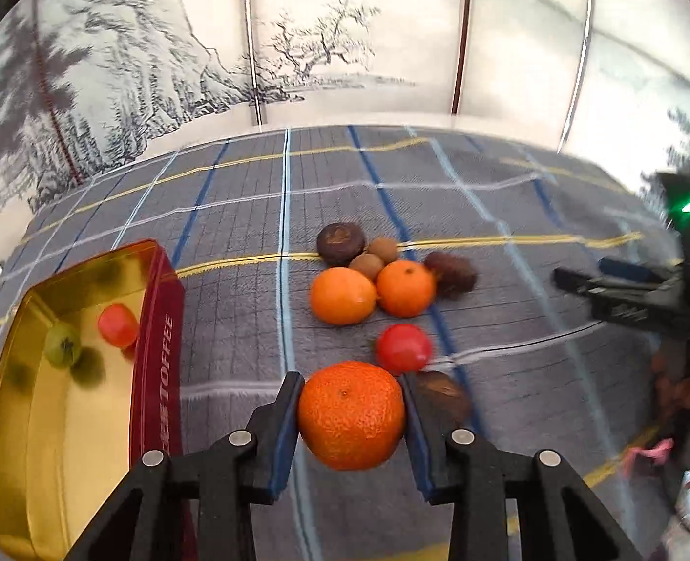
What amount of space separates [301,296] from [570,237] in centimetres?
29.9

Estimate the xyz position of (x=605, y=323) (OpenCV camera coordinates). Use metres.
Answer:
(0.228, 0.032, 0.189)

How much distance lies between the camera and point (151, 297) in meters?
0.156

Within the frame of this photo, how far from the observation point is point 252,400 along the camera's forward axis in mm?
159

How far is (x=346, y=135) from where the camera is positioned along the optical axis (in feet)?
1.428

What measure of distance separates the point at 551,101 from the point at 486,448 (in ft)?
3.467

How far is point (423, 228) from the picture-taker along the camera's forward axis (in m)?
0.268

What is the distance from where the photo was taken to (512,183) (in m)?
0.329

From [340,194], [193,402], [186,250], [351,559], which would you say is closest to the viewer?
[351,559]

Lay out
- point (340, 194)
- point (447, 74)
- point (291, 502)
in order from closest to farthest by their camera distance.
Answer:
point (291, 502) → point (340, 194) → point (447, 74)

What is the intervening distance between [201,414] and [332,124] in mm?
500

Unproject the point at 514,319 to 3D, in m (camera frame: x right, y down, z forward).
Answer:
(0.125, 0.027, 0.196)

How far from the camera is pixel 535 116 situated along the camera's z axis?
0.698 meters

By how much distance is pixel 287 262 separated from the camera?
0.235m

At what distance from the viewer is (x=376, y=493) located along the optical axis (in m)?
0.122

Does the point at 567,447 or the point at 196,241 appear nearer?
the point at 567,447

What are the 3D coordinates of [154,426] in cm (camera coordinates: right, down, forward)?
(-9.7, 7.1, 11.6)

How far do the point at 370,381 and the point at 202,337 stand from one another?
141 millimetres

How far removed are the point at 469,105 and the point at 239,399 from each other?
0.839 metres

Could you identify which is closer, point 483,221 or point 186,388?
point 186,388

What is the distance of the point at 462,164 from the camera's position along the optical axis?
14.11 inches

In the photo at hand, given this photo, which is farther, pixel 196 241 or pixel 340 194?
pixel 340 194

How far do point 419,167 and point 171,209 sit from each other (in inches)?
12.16
